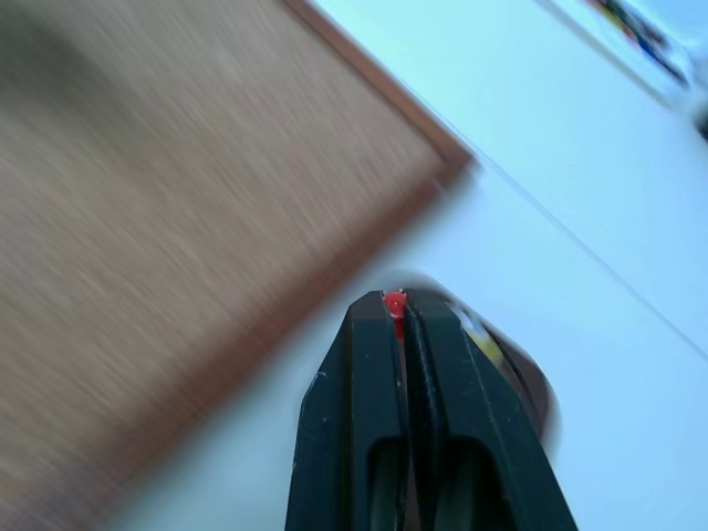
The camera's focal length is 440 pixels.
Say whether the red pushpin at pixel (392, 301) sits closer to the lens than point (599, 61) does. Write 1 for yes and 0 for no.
1
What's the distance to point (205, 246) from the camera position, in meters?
0.153 m
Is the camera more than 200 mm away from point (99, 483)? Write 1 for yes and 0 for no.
0
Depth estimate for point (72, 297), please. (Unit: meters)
0.129 m
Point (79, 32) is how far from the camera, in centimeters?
17.7 cm
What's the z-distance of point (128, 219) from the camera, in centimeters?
14.7 cm
